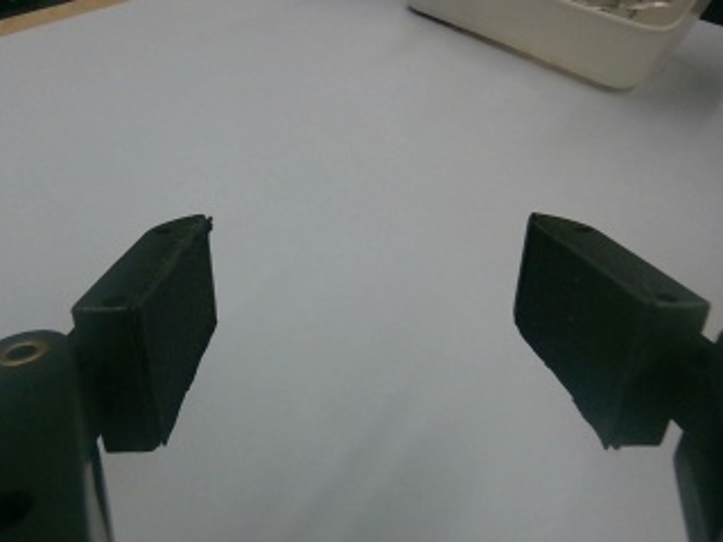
The distance from the camera to point 229,380 is 18.3 centimeters.
Comparing how far point 48,62 and point 188,362 are from the camera, the farther is point 48,62.
Taking point 319,357 as the reference, the tray at pixel 584,35 is farther away by 17.0 centimeters.
Point 206,208 and the tray at pixel 584,35 are 30.5 centimeters apart.
For point 152,344 versus point 206,208, the deeper object is point 206,208.
